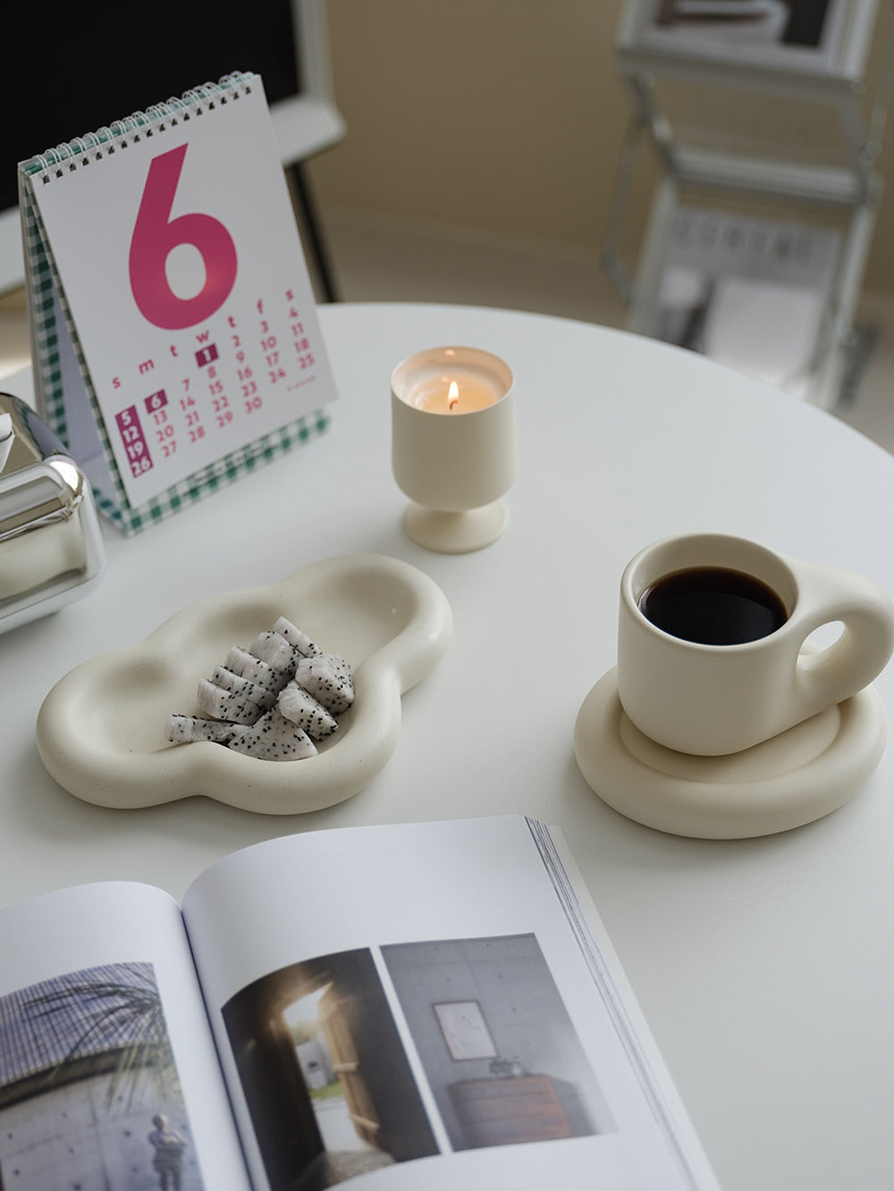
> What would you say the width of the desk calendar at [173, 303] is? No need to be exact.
approx. 16 cm
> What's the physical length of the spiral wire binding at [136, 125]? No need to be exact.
approx. 13 cm
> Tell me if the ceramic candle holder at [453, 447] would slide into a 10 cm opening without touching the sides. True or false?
true
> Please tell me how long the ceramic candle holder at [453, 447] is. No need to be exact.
approx. 11 cm
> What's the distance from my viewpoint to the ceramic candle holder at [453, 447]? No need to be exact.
approx. 104 cm
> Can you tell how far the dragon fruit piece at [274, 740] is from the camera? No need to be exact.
approx. 96 cm
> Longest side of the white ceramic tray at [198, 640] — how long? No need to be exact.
approx. 22 cm
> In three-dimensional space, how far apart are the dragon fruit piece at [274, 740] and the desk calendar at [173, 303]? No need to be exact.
approx. 28 cm
